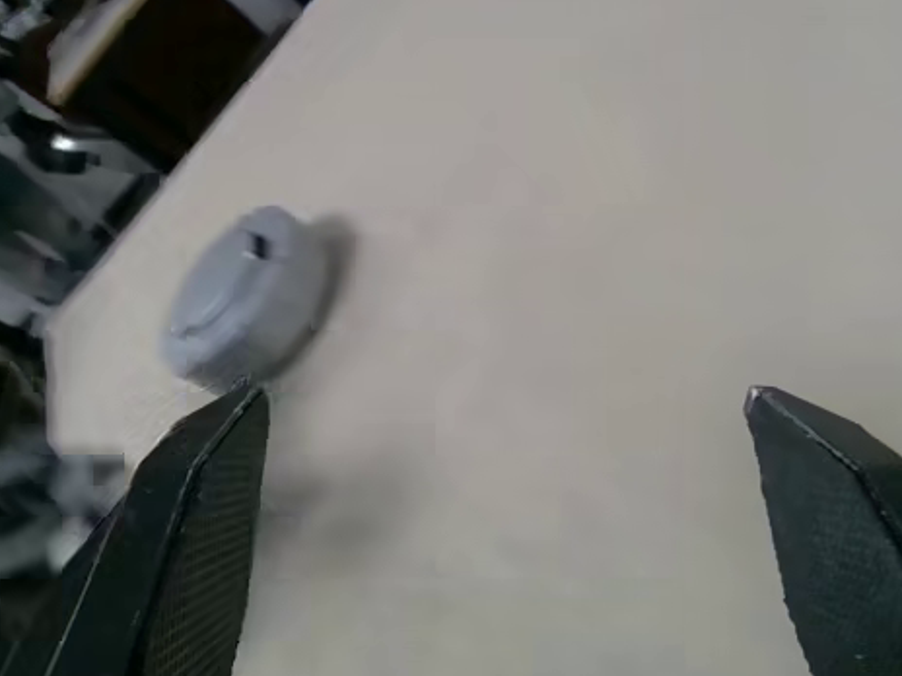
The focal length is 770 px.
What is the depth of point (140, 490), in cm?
7.7
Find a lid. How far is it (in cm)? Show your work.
Location: (247, 294)
Edge pixels: (208, 389), (294, 217)
Span in pixels = sqrt((294 - 208)^2 + (389 - 217)^2) = 192 px
True span: about 8.7 cm
Distance from the camera = focal length * true span / span in pixels = 770 * 8.7 / 192 = 34.9 cm
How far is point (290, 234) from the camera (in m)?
0.339
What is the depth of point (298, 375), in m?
0.312
